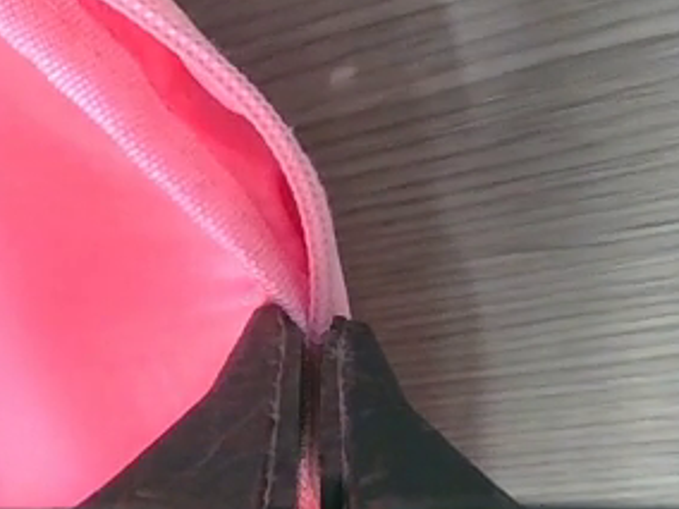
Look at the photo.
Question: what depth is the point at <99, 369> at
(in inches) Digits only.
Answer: 7.7

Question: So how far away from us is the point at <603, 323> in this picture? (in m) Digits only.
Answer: 0.179

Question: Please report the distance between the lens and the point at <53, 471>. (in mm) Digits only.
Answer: 206

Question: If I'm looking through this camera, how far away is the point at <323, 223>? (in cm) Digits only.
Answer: 13.9

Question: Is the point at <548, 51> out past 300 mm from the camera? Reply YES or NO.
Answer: NO

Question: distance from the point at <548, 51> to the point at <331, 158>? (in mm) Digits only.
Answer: 44

